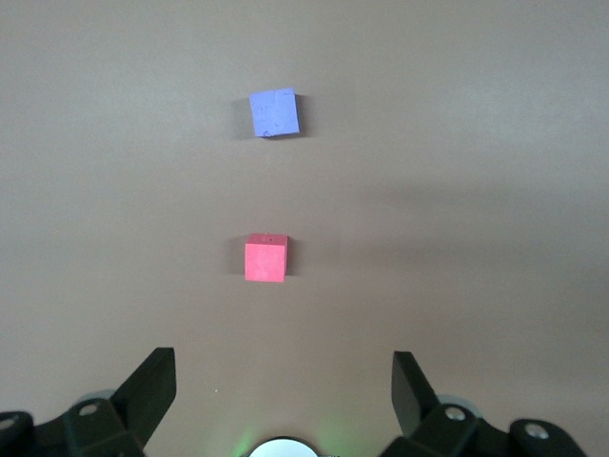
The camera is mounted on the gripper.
Q1. How far away from the viewer does the spot at (225, 424) sit in cm? Digits only.
A1. 69.6

Q2. So which is further, the spot at (203, 326) or the spot at (222, 96)?
A2. spot at (203, 326)

Q3. is the spot at (23, 293) further away than 200cm from cam
Reply YES or NO.
A3. NO

Q4. If I drew a straight line from the spot at (222, 96) to the spot at (203, 326), how long would it be in cm? Digits only.
A4. 38.5

Q5. Looking at this photo, what's the depth of the spot at (94, 278) in cm? Digits only.
A5. 62.8

Q6. In this picture, how far from the camera is the spot at (539, 371) in cm? Digits only.
A6. 66.6

Q7. How much is the distance from the spot at (539, 371) to the spot at (94, 278) in cm? Digits only.
A7. 80.7

Q8. How far does the spot at (380, 275) lie from the point of view of this shot in cm? Digits only.
A8. 62.4

